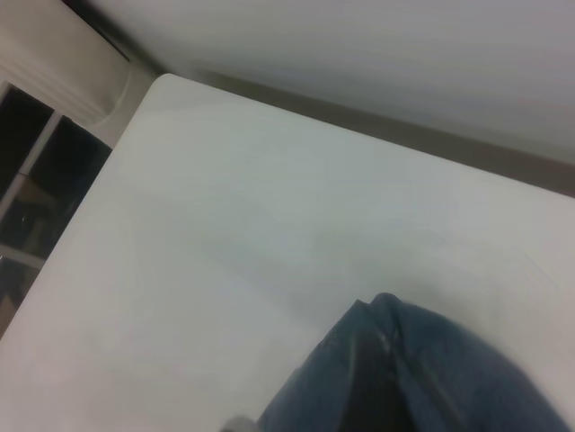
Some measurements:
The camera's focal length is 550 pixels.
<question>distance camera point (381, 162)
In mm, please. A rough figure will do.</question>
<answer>I'd estimate 583 mm.</answer>
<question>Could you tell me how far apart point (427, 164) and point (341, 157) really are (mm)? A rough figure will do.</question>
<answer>My estimate is 101 mm.</answer>
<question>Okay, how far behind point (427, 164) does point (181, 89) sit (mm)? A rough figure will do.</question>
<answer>Point (181, 89) is farther by 275 mm.</answer>
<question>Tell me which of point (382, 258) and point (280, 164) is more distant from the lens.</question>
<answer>Point (280, 164) is deeper.</answer>
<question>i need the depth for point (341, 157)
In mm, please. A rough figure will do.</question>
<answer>Roughly 613 mm from the viewpoint.</answer>
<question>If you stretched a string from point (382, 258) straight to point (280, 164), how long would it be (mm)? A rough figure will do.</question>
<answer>That's roughly 190 mm.</answer>
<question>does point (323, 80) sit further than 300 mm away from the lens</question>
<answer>Yep.</answer>
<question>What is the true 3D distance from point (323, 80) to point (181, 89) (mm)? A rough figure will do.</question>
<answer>I'd say 252 mm.</answer>
